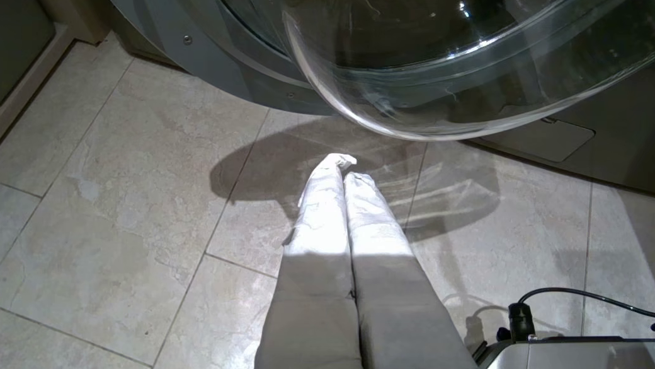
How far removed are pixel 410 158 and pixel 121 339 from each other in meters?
0.627

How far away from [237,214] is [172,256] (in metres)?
0.139

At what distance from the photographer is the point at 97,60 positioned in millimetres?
890

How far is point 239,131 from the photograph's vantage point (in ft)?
2.747

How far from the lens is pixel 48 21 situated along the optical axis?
32.42 inches

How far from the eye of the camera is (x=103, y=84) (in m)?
0.863

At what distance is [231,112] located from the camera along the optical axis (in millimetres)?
856

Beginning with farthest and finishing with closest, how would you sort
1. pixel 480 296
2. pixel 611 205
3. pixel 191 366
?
pixel 611 205, pixel 480 296, pixel 191 366

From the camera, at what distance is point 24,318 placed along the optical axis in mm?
653

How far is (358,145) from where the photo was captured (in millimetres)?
845

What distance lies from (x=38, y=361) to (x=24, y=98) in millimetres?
526

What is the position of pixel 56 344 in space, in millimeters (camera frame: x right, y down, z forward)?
(-451, 266, 637)

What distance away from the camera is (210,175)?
78.9 cm

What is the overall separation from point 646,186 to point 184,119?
0.915m

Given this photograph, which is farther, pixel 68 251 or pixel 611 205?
pixel 611 205

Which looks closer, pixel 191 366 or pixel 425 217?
pixel 191 366

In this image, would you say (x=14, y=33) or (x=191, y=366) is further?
(x=14, y=33)

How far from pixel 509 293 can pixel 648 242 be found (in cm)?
29.9

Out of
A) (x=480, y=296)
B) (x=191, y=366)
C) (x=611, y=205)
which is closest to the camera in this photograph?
(x=191, y=366)

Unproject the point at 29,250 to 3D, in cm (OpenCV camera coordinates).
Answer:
(-54.1, 11.8, 70.1)

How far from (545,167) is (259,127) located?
23.07 inches

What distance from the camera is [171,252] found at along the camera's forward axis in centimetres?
71.7

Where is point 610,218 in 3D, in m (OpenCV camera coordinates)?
(0.544, 0.066, 0.812)
